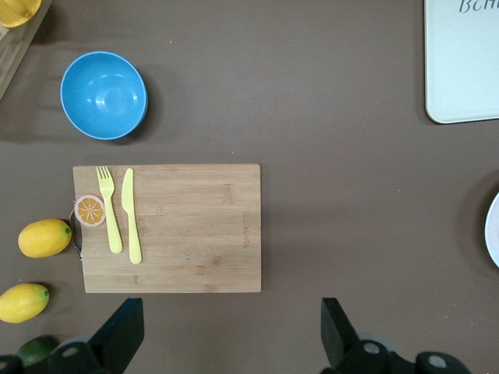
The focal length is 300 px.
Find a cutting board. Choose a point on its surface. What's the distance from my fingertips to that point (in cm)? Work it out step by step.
Where the fingertips would meet: pixel (232, 304), depth: about 16.4 cm
Cutting board: pixel (172, 227), depth: about 54.1 cm
Ahead = object depth - fingertip depth = 54.1 - 16.4 = 37.7 cm
Right of the fingertips: about -13.2 cm
Down from the fingertips: about 0.5 cm
Straight-line distance = sqrt(ahead^2 + right^2 + down^2) = sqrt(37.7^2 + (-13.2)^2 + 0.5^2) = 39.9 cm
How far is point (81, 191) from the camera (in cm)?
53.0
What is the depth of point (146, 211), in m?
0.54
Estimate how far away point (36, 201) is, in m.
0.55
